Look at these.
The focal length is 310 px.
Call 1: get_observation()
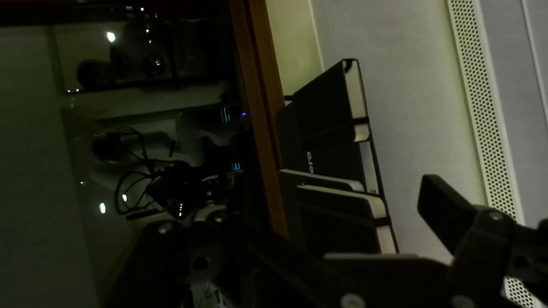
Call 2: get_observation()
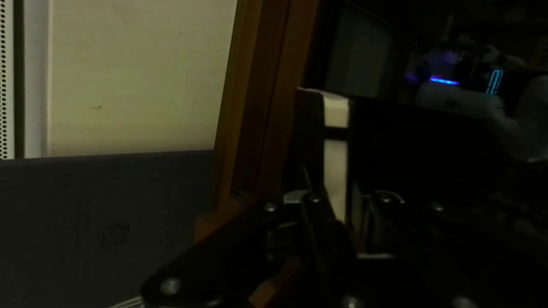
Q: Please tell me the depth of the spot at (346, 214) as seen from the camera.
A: 14.6 cm.
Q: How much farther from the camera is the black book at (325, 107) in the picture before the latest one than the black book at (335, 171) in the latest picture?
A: 13.9 cm.
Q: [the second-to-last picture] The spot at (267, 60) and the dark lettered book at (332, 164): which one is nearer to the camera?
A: The dark lettered book at (332, 164).
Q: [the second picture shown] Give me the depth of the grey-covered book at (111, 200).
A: 25.9 cm.
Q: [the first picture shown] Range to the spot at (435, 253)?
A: 37.1 cm.
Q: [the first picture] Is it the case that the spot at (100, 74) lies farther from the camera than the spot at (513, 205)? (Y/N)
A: Y.
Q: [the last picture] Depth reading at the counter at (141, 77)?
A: 25.4 cm.
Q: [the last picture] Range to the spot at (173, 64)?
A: 26.8 cm.
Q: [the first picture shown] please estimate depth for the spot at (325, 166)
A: 34.4 cm.
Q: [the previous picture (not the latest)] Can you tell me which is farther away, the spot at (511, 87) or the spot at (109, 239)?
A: The spot at (109, 239).
